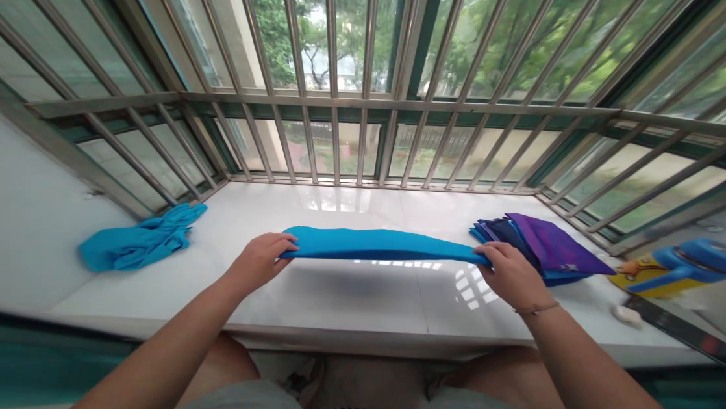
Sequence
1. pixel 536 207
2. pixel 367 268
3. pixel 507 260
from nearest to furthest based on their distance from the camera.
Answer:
pixel 507 260
pixel 367 268
pixel 536 207

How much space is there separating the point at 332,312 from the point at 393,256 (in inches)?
8.75

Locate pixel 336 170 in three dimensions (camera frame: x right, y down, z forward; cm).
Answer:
(-11.4, -19.5, 87.1)

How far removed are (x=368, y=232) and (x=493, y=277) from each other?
0.283m

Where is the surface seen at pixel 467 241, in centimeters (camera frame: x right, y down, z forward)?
(49.6, 23.1, 96.9)

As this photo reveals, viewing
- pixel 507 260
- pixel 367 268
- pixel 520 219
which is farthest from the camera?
pixel 520 219

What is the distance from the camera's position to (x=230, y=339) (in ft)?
1.625

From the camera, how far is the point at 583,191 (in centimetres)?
81.0

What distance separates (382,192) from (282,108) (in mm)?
603

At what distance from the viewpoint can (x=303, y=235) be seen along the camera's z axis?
0.483m

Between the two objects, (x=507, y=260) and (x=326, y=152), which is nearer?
(x=507, y=260)

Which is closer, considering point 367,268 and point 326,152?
point 367,268

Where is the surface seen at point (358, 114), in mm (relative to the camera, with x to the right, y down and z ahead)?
(-18, -416, 709)

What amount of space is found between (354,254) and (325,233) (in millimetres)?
116

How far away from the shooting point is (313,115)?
2.330 ft

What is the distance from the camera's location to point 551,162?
0.864 metres

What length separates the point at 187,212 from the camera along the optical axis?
25.68 inches

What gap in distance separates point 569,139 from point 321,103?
3.091ft

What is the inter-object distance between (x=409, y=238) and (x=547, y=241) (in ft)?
1.277

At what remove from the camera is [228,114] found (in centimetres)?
74.1

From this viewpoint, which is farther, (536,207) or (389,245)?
(536,207)

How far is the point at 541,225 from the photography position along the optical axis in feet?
1.979

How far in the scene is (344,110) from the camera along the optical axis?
710 millimetres
